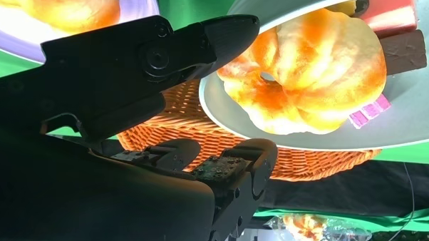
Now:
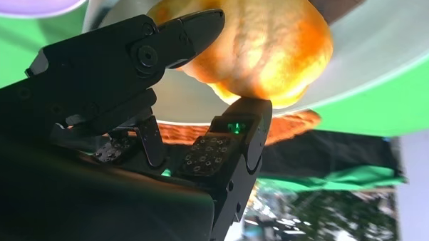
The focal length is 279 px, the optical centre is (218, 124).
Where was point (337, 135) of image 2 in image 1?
[415, 166]
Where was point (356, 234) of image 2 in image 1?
out of view
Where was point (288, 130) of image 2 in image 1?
[347, 161]
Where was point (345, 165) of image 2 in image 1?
out of view
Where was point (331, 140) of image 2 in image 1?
[409, 172]
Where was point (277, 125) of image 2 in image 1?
[336, 156]
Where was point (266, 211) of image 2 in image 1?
out of view
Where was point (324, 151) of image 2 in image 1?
[401, 185]
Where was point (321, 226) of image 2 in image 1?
out of view
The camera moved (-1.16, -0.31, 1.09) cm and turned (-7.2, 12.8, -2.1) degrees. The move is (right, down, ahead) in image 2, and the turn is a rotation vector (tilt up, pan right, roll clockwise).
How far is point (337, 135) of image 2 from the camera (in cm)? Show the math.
Match in image 1: (415, 166)
Lens distortion: small
Corrected for the turn = (415, 166) rotated by (7.2, -12.8, 2.1) degrees = (331, 133)
Parallax in x = 331 - 337 = -6 px, too small to triangulate
Estimated depth ≈ 99.6 cm
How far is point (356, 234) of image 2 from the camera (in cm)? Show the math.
Match in image 1: out of view, so can't triangulate
Estimated depth ≈ 409.7 cm
